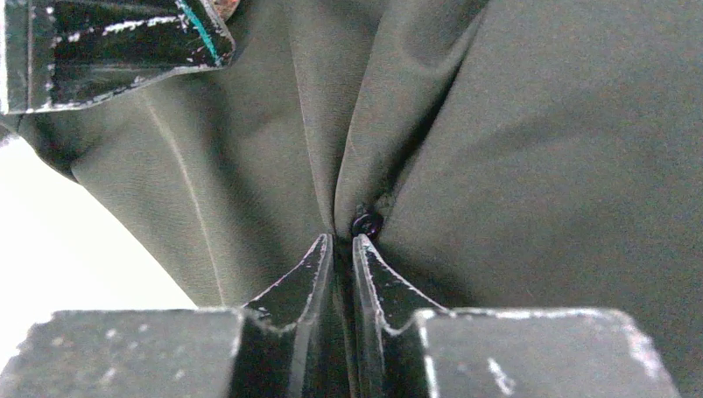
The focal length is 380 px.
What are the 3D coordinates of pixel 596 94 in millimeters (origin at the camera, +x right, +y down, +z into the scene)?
(86, -37, 133)

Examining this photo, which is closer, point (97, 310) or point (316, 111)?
point (97, 310)

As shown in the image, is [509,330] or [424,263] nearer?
[509,330]

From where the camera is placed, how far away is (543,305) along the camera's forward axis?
137 millimetres

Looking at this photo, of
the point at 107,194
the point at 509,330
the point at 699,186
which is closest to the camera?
the point at 509,330

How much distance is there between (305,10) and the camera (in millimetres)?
154

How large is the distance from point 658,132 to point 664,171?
13 millimetres

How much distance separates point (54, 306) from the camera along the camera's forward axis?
18.6 centimetres

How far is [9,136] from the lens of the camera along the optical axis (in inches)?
7.60

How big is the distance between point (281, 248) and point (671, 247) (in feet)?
0.462

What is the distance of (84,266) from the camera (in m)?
0.183

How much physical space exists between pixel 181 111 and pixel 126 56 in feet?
0.130

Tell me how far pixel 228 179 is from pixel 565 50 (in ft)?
0.452

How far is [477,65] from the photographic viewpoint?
0.463 ft

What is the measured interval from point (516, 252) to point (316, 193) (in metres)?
0.079

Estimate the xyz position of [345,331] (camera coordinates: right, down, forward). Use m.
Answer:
(-0.002, 0.048, 0.138)

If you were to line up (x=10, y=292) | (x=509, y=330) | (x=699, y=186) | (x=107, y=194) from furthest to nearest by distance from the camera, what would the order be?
(x=10, y=292), (x=107, y=194), (x=699, y=186), (x=509, y=330)

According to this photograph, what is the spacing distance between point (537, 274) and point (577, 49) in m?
0.081

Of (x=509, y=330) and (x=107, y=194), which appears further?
(x=107, y=194)

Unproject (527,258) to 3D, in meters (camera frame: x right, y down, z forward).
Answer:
(0.064, 0.022, 0.137)

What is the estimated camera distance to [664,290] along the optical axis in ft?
0.427

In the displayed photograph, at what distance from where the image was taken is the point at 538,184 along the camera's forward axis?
136 mm

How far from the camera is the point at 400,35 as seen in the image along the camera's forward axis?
142mm
